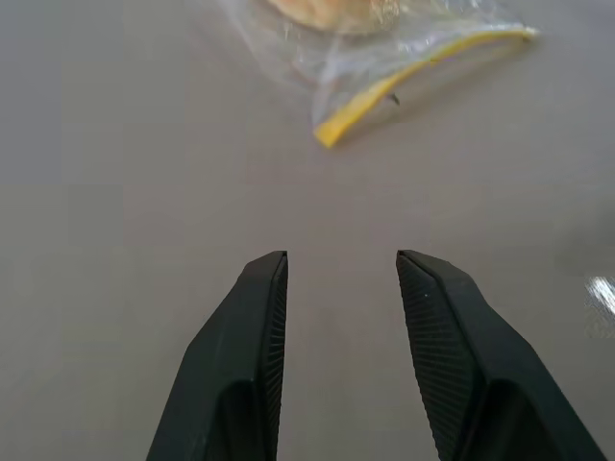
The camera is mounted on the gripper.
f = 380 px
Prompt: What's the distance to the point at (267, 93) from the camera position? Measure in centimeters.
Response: 18.0cm

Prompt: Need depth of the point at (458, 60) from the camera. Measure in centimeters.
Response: 21.2cm

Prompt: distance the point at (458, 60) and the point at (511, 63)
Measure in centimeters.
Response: 3.3cm

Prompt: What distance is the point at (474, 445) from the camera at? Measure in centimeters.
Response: 6.2cm

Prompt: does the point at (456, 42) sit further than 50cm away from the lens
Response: No

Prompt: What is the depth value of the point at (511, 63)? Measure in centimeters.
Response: 21.8cm

